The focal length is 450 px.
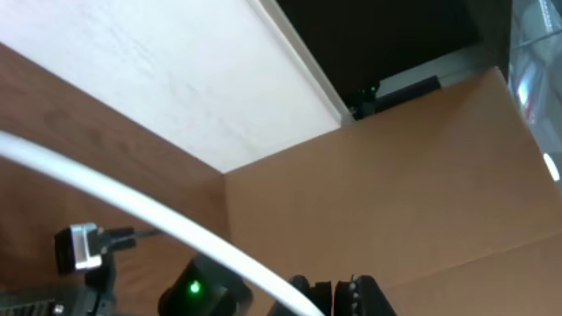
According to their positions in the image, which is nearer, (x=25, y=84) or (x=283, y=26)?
(x=25, y=84)

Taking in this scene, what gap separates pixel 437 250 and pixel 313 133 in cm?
41.7

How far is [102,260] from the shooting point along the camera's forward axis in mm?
415

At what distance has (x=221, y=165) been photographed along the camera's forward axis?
1208 millimetres

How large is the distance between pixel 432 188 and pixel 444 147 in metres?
0.103

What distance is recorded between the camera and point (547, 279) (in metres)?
0.837

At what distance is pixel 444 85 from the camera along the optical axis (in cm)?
106.4

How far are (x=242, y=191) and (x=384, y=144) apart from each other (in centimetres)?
39.2

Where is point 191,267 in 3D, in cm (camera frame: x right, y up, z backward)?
(-7.9, -9.9, -42.1)

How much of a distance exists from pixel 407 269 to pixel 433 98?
416 millimetres

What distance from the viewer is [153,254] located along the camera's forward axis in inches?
34.26

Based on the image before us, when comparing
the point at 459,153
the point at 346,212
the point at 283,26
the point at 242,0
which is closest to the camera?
the point at 242,0

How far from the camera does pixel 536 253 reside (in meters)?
0.859

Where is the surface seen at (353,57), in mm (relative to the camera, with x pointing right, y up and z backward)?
(163, 224, -971)

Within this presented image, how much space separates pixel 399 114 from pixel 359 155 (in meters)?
0.143

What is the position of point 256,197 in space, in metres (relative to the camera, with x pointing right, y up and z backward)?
(-0.060, -0.101, -1.181)

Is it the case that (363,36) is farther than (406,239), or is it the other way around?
(406,239)

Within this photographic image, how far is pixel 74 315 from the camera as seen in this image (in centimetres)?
35.7

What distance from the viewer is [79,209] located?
74.5 centimetres

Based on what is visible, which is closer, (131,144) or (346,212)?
(131,144)

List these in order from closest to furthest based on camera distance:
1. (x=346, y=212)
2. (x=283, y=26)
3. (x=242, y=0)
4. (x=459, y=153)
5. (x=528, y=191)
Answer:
(x=242, y=0)
(x=283, y=26)
(x=528, y=191)
(x=459, y=153)
(x=346, y=212)

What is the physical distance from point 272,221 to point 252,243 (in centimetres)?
7.5

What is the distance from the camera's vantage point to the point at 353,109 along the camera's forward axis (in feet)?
3.715
